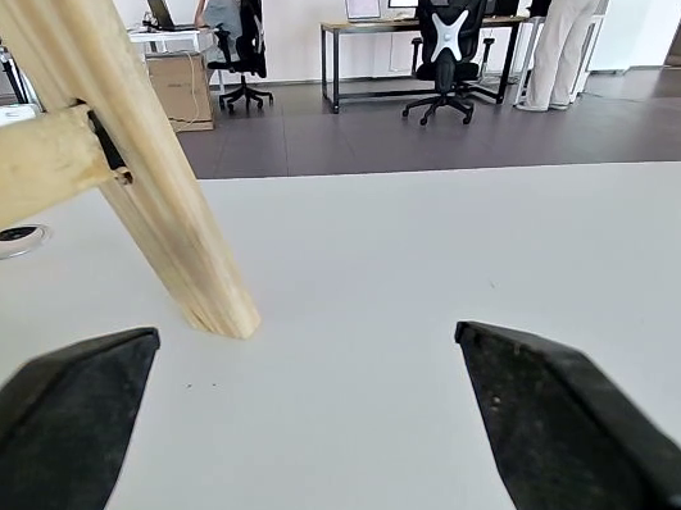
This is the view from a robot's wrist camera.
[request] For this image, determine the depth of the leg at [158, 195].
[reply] 0.174 m
